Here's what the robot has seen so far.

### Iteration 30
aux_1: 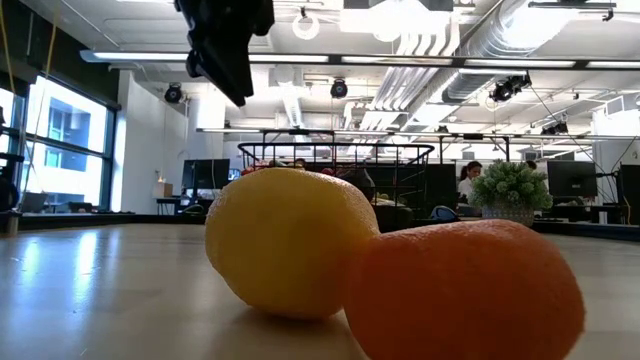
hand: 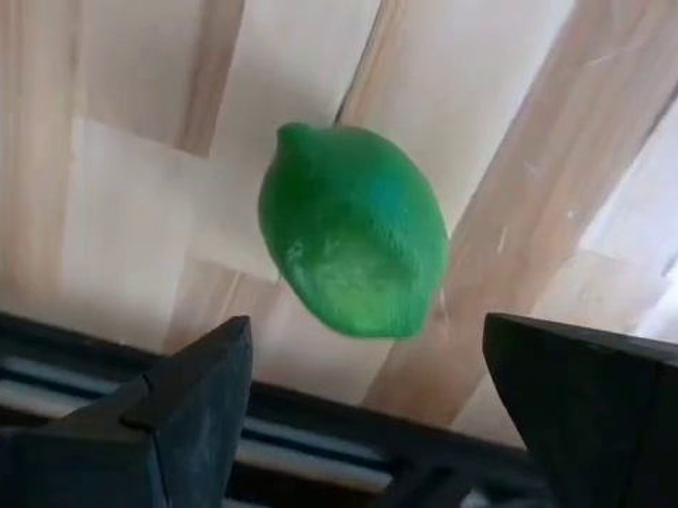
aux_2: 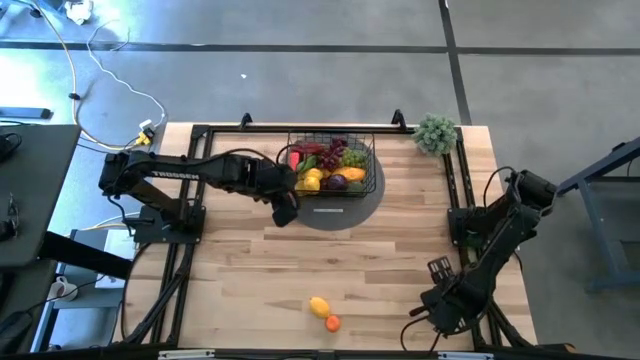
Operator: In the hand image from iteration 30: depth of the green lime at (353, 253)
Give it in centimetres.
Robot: Looks like 11.5 cm.

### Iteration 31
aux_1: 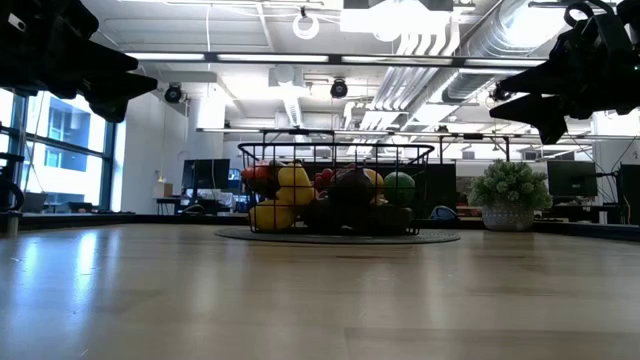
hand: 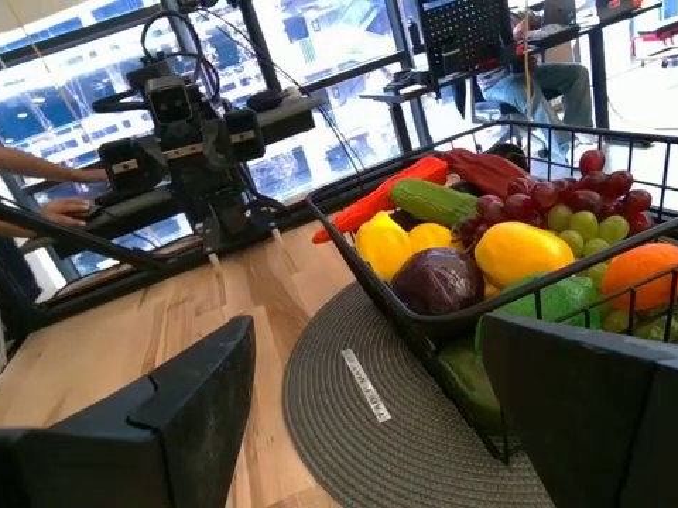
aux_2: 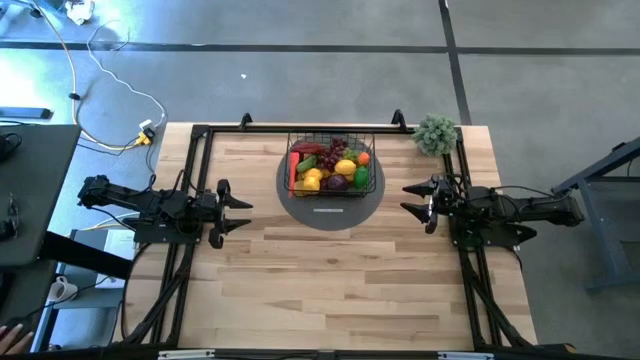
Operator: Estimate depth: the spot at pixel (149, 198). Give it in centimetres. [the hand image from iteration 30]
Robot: I'd estimate 16.1 cm.
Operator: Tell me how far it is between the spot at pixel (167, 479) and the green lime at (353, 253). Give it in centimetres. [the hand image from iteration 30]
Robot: About 6.8 cm, straight-line.
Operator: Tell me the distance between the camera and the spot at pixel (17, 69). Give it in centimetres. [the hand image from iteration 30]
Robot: Roughly 14.0 cm from the viewpoint.
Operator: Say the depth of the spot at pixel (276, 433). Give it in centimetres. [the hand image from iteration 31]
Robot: Around 34.9 cm.
